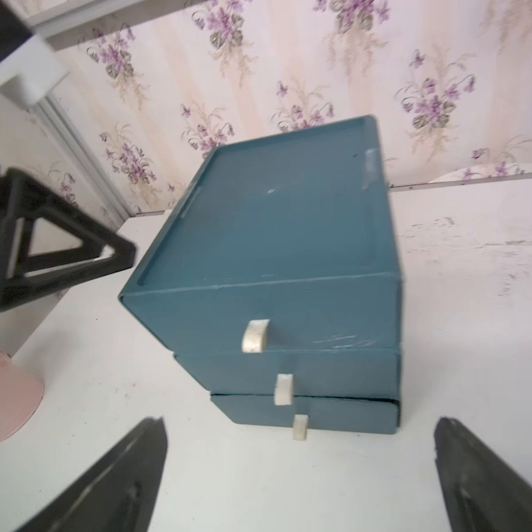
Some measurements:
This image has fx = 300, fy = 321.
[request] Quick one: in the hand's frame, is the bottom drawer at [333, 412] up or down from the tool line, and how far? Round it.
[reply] down: 0.16 metres
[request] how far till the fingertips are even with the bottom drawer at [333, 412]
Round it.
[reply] about 0.13 metres
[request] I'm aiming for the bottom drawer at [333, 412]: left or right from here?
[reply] right
